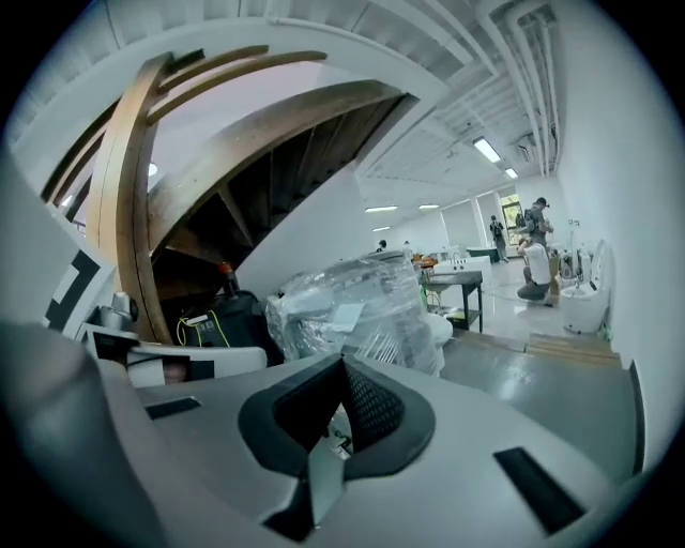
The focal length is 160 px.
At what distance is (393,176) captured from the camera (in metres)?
2.84

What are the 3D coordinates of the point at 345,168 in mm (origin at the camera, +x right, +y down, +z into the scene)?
(46, -1494, 2016)

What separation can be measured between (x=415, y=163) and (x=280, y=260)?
110.83 inches

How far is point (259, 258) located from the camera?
1.54 m

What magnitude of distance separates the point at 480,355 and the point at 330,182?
8.093 ft

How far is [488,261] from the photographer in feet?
10.03

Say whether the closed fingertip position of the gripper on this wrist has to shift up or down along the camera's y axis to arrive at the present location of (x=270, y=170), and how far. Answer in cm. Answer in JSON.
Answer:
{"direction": "up", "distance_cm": 56.7}

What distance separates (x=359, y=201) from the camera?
2112 millimetres

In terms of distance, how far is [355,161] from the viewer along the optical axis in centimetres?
201.2

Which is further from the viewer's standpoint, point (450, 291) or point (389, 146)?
point (450, 291)

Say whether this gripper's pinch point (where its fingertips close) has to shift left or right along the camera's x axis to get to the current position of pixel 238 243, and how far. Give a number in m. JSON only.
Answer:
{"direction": "left", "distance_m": 0.853}

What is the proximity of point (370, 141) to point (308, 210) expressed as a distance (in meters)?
1.17

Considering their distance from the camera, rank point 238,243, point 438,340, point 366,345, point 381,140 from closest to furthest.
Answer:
point 366,345, point 438,340, point 238,243, point 381,140

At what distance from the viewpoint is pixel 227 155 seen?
40.8cm

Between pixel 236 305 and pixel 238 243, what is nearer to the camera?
pixel 236 305

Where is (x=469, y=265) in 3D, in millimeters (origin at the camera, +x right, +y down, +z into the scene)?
(3091, -239, 3341)

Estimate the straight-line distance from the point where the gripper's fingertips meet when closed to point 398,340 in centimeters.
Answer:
60.2

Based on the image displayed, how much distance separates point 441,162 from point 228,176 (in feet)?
11.51

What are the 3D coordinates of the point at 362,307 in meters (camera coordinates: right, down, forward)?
(0.068, 0.107, 0.531)

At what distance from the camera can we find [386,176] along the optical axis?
2808 mm

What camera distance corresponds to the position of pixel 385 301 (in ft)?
1.94

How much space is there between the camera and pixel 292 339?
0.56 metres

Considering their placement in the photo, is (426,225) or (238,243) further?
(426,225)

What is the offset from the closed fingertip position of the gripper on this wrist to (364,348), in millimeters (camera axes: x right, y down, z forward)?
(87, 203, 435)

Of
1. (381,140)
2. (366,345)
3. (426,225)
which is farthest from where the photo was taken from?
(426,225)

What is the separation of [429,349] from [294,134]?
3.894 ft

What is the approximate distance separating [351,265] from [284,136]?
578mm
